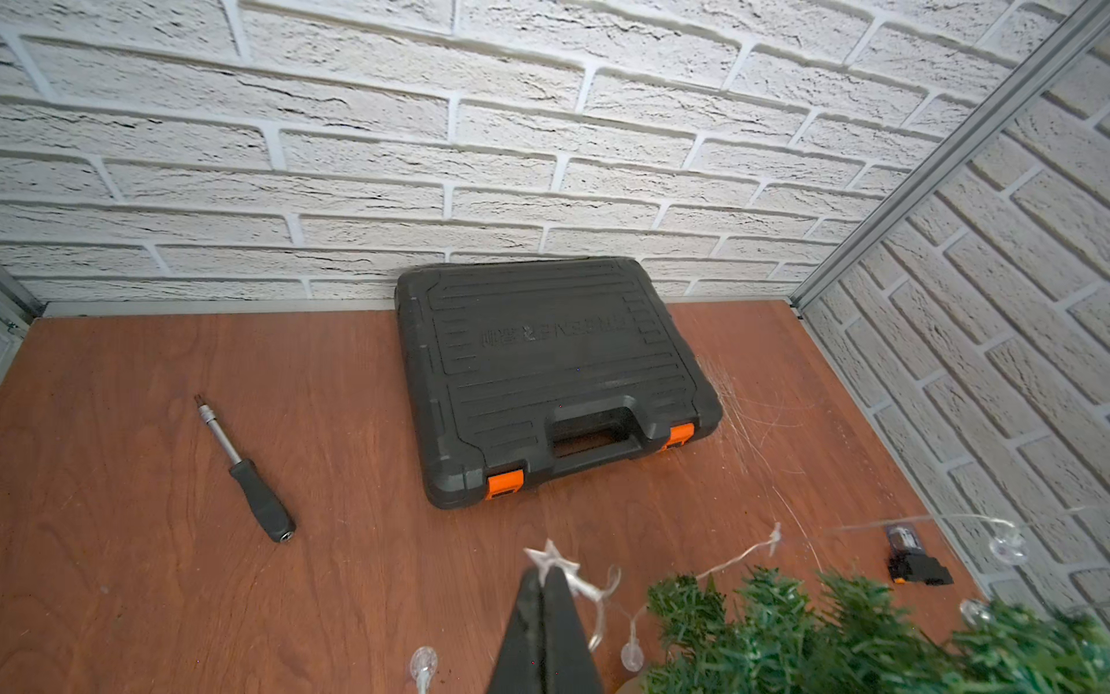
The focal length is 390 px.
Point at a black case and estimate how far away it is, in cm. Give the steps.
Position in the image: (549, 355)
Opposite edges: (520, 262), (579, 470)
Size in pixels = √((579 - 520)² + (470 - 262)²) = 216 px
Real size ≈ 27.3 cm
Depth = focal length · real size / size in pixels = 390 · 27.3 / 216 = 49.3 cm
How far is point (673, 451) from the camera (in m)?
0.53
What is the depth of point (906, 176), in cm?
61.8
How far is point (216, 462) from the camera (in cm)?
39.7
